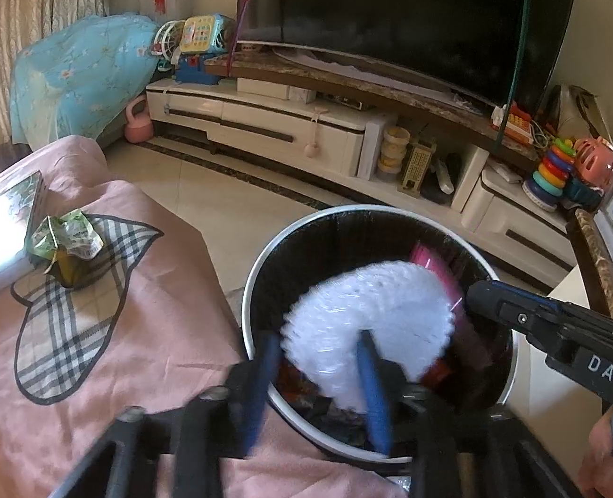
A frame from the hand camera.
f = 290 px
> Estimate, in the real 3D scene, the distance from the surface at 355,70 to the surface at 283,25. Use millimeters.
roughly 416 millimeters
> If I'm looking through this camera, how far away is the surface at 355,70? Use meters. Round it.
roughly 0.85 meters
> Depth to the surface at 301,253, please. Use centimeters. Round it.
roughly 24 centimeters
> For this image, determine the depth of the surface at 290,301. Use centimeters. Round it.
roughly 24 centimeters
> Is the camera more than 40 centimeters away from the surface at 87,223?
no
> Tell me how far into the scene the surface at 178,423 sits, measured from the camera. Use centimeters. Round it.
roughly 6 centimeters
